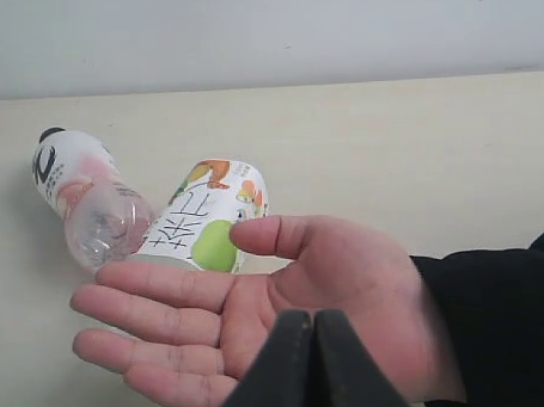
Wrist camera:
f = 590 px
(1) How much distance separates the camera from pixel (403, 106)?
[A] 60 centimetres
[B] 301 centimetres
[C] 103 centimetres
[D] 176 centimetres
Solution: A
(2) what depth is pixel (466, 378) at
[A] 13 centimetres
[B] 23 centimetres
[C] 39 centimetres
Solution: B
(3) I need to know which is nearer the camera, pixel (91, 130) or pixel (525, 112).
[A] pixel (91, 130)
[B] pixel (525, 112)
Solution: B
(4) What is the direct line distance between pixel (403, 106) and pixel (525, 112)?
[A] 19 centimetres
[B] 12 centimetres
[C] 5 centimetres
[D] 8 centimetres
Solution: B
